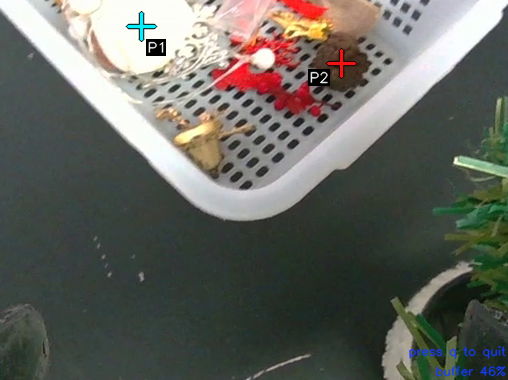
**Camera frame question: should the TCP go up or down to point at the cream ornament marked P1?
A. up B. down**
A

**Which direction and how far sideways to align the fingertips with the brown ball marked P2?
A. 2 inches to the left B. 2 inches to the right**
B

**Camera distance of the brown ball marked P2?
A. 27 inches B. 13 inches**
B

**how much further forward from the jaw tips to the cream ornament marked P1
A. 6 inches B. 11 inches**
B

